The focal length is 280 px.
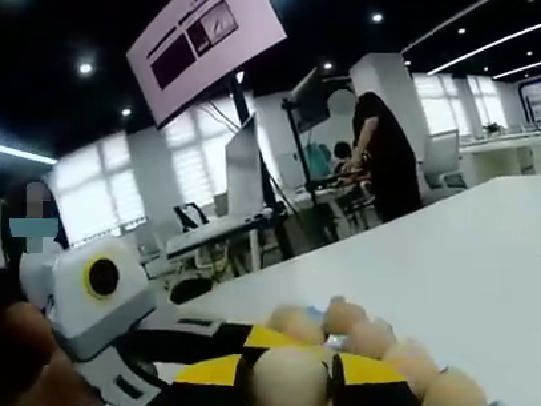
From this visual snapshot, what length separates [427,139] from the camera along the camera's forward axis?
2.166m

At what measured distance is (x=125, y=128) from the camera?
13.566 ft

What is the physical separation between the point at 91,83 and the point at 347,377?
3971 millimetres

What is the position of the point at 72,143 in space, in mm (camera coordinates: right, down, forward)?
(-3399, -1089, 3868)

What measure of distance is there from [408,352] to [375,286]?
0.760 ft

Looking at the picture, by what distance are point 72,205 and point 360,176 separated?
439.6 cm

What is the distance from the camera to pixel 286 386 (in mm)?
101

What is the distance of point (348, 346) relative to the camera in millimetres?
190

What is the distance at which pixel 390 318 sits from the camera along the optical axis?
0.278 meters

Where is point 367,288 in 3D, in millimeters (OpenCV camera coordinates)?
(139, 122, 374)

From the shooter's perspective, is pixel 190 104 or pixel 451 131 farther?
pixel 451 131

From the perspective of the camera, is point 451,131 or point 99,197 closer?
point 451,131

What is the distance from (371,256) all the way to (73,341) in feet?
1.616

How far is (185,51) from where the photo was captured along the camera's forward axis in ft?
2.448

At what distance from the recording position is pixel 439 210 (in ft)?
2.128

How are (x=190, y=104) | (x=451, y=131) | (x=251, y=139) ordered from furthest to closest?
(x=451, y=131) > (x=190, y=104) > (x=251, y=139)

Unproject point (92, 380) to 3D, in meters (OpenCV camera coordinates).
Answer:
(-0.107, 0.099, 0.115)

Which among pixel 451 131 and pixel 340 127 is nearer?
pixel 451 131

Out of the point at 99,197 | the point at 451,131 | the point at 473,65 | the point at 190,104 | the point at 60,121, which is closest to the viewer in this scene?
the point at 190,104

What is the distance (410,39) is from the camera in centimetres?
357.8

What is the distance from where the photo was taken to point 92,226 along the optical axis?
393.1 cm

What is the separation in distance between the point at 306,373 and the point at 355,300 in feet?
0.901

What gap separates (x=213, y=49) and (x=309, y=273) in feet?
2.107
